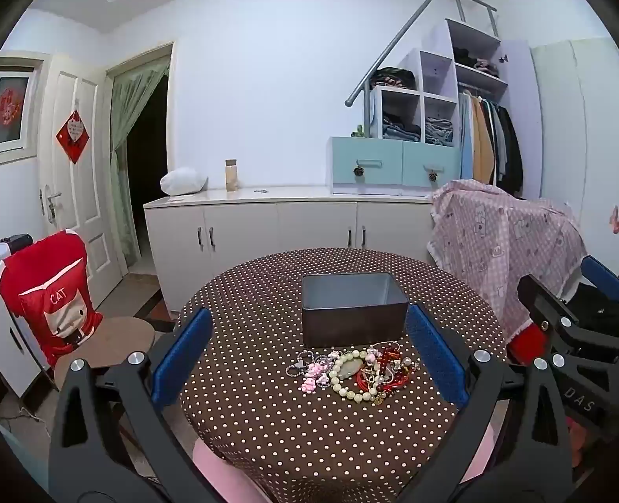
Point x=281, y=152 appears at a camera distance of 1.45 m.
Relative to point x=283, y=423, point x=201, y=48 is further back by 0.95 m.
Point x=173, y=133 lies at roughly 1.39 m from the camera.
